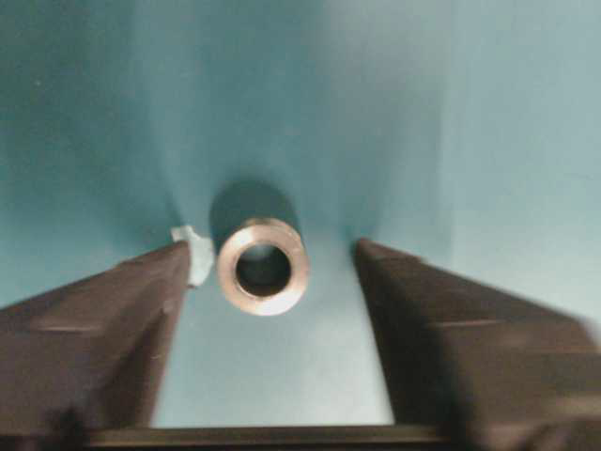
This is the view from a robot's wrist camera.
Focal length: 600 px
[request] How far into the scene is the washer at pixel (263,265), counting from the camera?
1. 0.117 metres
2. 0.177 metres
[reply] 2
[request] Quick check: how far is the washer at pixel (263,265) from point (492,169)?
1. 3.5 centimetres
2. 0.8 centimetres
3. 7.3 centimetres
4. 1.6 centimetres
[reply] 3
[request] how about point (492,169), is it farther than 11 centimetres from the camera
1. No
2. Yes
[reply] 2
